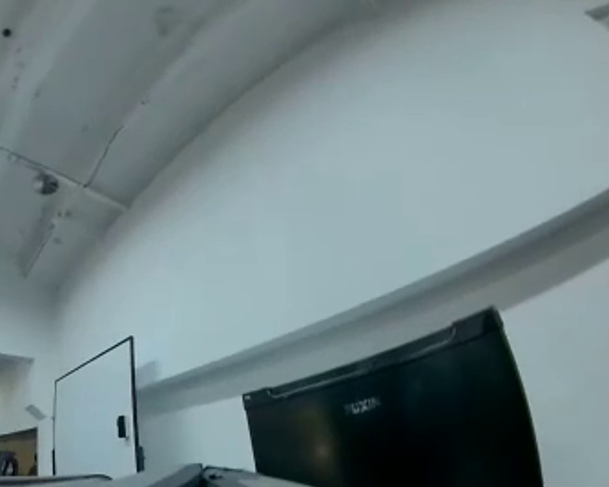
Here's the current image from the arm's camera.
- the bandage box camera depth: not in the image
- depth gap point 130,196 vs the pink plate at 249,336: pink plate not found
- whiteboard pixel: 95,404
